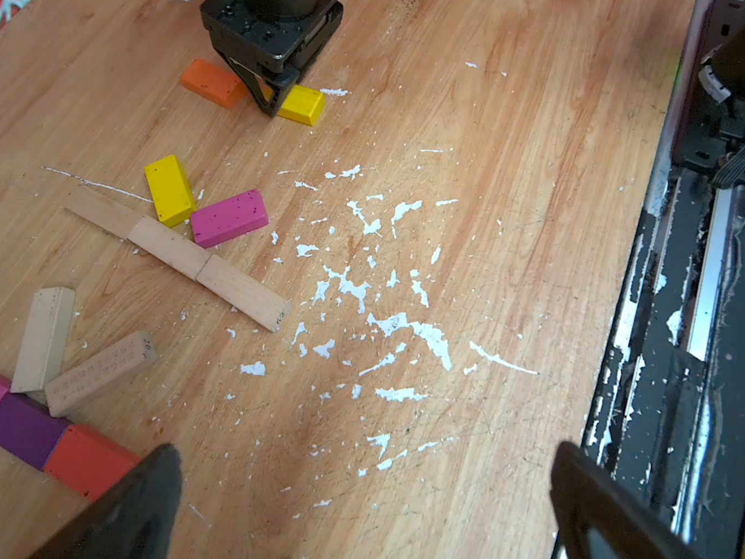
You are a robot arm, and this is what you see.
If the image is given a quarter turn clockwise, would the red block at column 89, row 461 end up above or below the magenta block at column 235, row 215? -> above
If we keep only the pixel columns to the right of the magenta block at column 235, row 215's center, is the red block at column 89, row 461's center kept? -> no
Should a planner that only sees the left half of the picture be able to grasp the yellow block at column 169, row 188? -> yes
